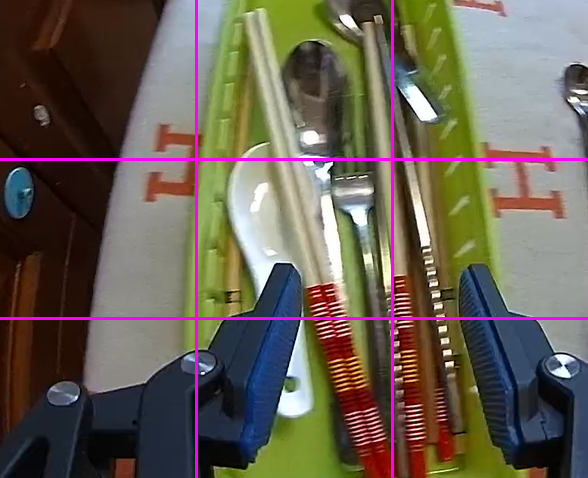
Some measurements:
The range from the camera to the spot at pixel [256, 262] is 8.0 inches.
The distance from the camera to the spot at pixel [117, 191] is 9.1 inches.
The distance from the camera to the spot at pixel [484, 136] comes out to 9.3 inches.
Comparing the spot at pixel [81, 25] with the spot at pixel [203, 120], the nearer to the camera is the spot at pixel [203, 120].
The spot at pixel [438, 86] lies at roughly 8.8 inches from the camera.
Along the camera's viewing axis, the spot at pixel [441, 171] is 8.6 inches out.
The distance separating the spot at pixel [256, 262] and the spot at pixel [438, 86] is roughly 5.1 inches.
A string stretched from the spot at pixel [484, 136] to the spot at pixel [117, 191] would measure 7.9 inches.
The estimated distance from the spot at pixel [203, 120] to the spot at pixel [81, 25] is 9.6 inches.
